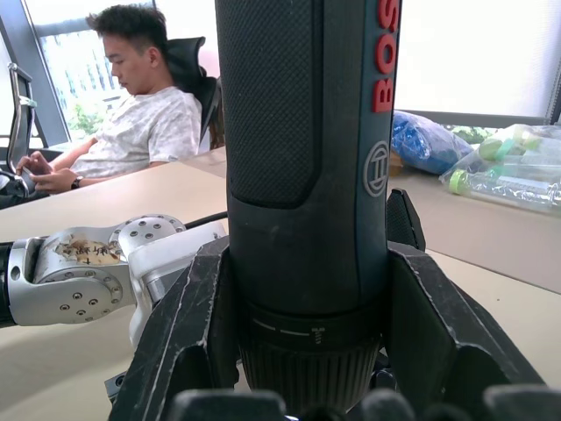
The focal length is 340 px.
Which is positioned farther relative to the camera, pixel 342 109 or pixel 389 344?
pixel 389 344

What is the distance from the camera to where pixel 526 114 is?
2.505 feet

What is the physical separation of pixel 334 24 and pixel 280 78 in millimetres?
12

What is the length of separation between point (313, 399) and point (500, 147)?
0.598 meters

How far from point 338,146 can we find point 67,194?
745 millimetres

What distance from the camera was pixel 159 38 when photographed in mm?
1105

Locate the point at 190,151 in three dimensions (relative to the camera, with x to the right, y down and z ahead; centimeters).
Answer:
(-27.6, -16.9, 107.1)

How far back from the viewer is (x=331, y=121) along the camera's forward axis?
0.061 metres

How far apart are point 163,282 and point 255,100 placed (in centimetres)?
10.7

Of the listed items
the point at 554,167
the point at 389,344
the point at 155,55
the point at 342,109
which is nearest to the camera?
the point at 342,109

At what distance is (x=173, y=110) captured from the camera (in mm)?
1060

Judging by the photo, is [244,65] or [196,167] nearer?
[244,65]

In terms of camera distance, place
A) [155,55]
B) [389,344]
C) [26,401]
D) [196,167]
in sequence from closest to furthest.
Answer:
[389,344] → [26,401] → [196,167] → [155,55]

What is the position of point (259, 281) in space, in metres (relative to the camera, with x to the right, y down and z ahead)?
(-0.004, 0.016, 0.073)

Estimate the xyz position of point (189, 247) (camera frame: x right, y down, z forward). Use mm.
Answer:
(-41, 19, 159)

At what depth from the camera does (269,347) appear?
7.8cm

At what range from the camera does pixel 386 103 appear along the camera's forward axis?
2.57 inches

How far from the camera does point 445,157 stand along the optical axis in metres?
0.539

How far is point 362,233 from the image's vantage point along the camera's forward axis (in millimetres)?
68

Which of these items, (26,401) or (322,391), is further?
(26,401)

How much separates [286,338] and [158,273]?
0.091m

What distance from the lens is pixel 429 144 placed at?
1.752 ft

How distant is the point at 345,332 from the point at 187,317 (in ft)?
0.113
